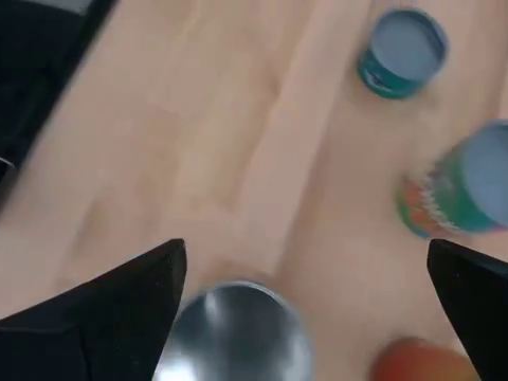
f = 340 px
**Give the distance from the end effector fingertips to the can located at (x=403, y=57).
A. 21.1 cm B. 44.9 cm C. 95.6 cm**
A. 21.1 cm

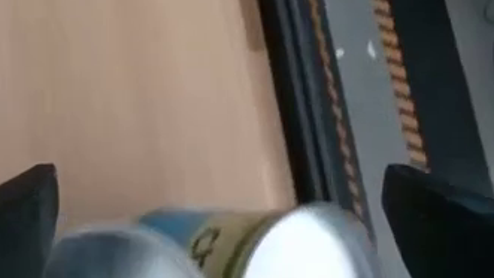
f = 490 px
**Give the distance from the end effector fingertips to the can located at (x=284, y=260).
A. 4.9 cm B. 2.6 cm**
A. 4.9 cm

